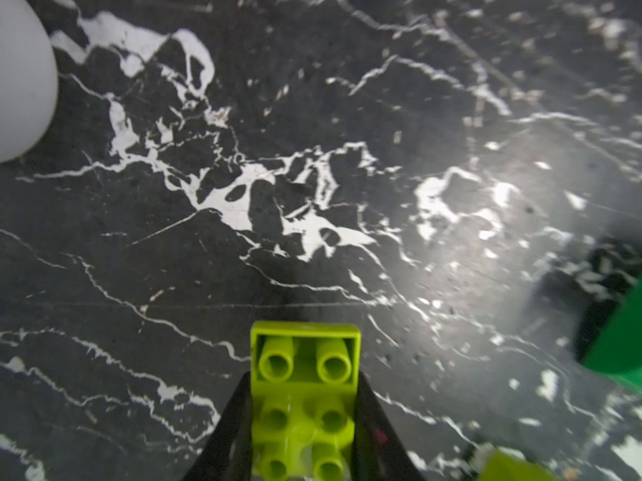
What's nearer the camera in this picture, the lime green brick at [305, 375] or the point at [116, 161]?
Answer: The lime green brick at [305, 375].
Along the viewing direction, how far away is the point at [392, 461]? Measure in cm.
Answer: 6 cm.
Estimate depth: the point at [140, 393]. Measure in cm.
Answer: 12 cm.
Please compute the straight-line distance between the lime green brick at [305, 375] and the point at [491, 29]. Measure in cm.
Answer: 14 cm.
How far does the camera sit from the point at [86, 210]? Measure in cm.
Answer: 10 cm.
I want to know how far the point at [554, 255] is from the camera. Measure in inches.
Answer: 5 in.
